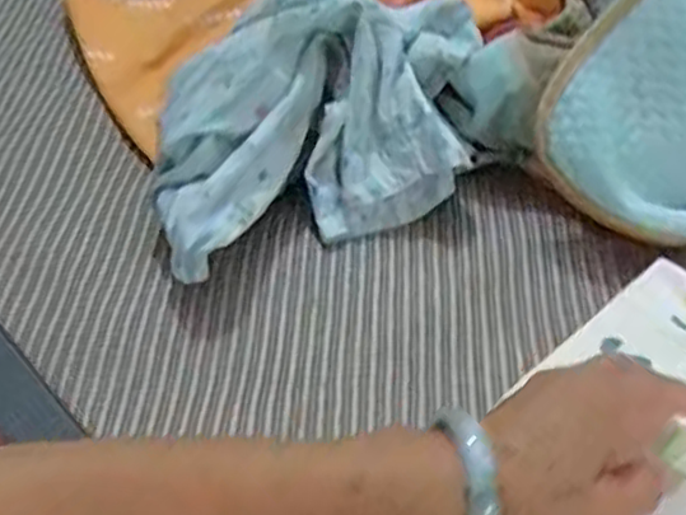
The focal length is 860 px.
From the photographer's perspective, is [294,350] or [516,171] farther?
[516,171]

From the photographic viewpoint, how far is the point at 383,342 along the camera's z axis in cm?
53.2

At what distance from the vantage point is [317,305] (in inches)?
21.62

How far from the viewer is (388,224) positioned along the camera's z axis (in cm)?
59.9

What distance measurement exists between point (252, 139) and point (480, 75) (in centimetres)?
16.6

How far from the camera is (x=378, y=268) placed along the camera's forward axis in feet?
1.885

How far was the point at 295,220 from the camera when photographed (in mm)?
589

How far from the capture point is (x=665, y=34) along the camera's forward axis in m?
0.546

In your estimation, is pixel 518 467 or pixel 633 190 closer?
pixel 518 467

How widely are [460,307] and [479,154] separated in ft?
0.427

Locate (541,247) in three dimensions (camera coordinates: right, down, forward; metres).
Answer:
(0.133, -0.007, 0.581)

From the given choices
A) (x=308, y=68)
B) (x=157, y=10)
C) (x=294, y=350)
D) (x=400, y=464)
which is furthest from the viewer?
(x=157, y=10)

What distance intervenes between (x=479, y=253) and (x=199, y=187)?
19.0 cm

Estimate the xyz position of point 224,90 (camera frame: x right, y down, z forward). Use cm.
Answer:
(-7.7, -10.8, 55.7)

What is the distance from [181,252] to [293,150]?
0.357 feet

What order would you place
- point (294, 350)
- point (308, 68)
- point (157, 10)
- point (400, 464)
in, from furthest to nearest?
point (157, 10) > point (308, 68) > point (294, 350) > point (400, 464)

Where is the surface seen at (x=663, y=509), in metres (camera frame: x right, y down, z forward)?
(0.151, 0.118, 0.406)

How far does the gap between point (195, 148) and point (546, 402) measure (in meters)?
0.289

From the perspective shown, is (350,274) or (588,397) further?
(350,274)

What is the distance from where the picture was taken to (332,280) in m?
0.566

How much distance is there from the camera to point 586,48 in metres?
0.548

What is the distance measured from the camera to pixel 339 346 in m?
0.529

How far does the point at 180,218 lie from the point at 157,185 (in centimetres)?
3.9
